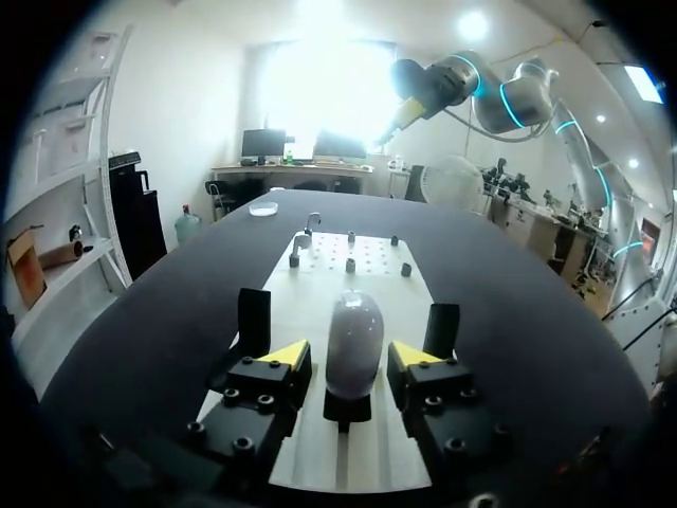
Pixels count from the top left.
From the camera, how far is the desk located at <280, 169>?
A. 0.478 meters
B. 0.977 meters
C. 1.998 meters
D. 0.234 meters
C
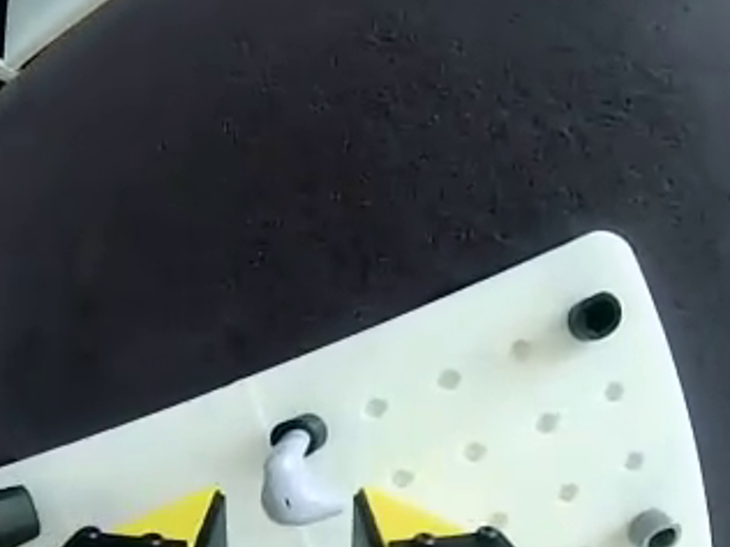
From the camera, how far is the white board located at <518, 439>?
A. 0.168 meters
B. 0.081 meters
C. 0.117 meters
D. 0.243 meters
C
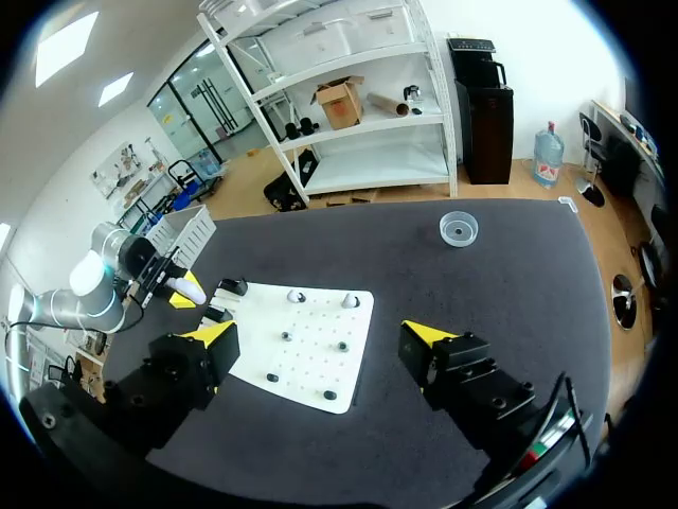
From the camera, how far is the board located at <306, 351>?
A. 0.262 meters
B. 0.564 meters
A
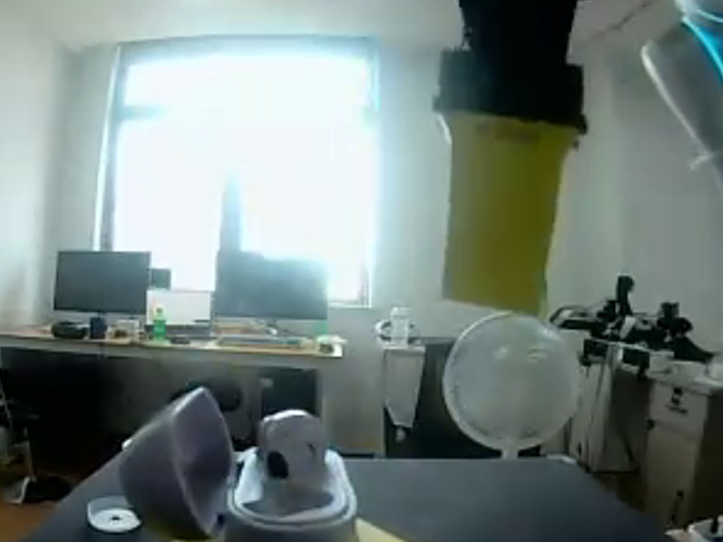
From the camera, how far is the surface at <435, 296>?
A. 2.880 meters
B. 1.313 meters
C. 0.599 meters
A
